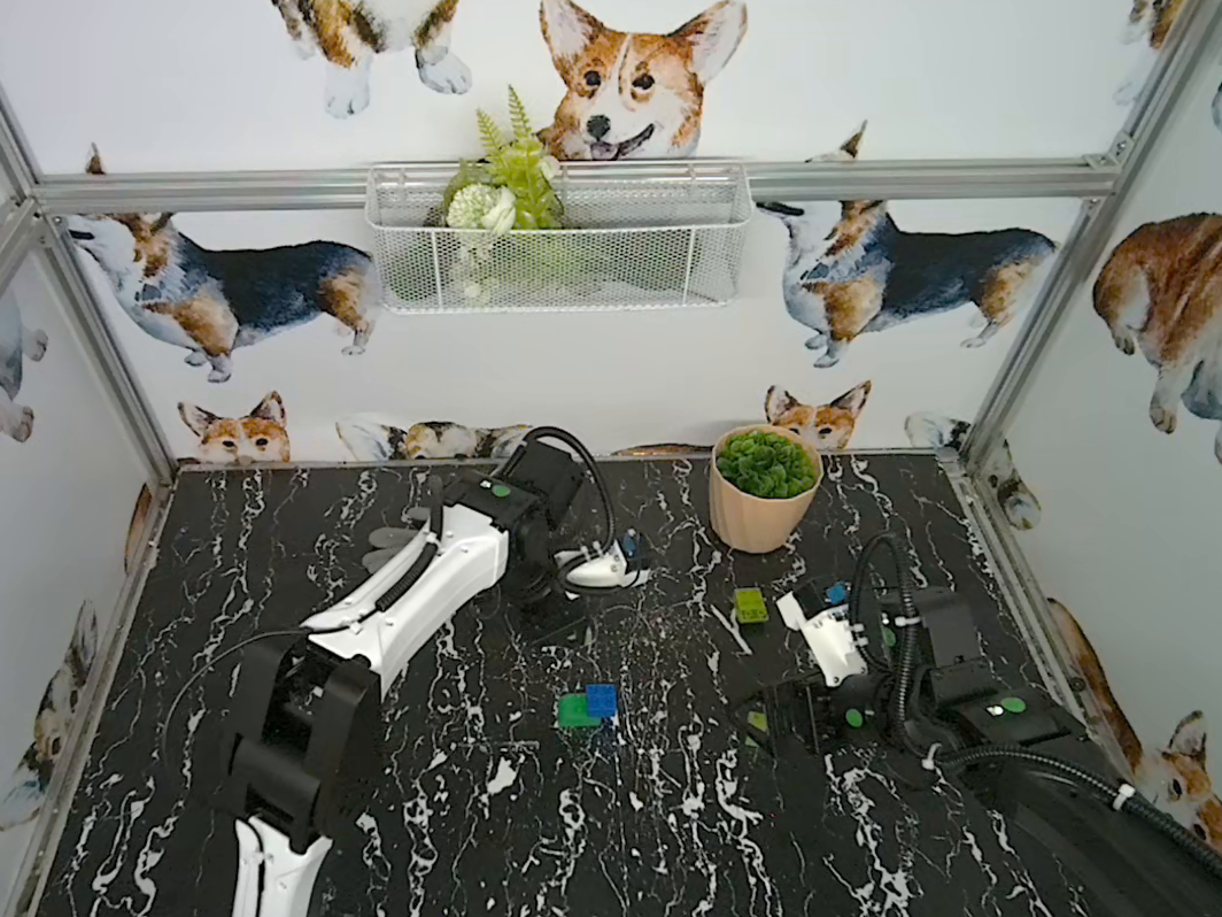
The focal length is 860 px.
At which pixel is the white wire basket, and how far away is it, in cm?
(633, 231), 86.0 cm
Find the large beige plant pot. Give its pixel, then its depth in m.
(765, 478), 1.067 m
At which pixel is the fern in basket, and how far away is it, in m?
(507, 208), 0.834 m
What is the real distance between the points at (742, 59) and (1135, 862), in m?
0.786
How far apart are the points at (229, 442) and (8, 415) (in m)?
0.371
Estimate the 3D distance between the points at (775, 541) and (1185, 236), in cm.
53.5
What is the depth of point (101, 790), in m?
0.930
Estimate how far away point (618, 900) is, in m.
0.853
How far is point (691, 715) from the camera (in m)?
0.980
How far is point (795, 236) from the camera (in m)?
1.034
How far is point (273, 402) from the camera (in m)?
1.216
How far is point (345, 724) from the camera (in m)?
0.524
